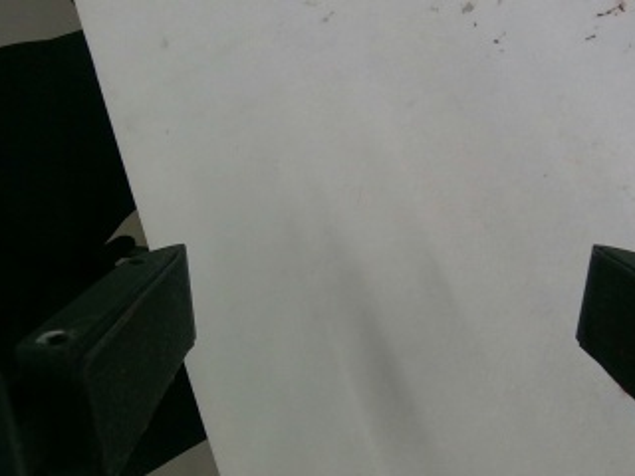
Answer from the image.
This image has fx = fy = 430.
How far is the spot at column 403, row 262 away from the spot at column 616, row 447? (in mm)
105 millimeters
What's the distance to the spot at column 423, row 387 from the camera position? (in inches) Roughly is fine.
7 inches
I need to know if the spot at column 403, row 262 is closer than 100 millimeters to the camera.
nope
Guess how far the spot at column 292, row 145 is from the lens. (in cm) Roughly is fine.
20 centimeters
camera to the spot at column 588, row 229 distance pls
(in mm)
171 millimeters
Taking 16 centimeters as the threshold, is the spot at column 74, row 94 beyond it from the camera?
yep
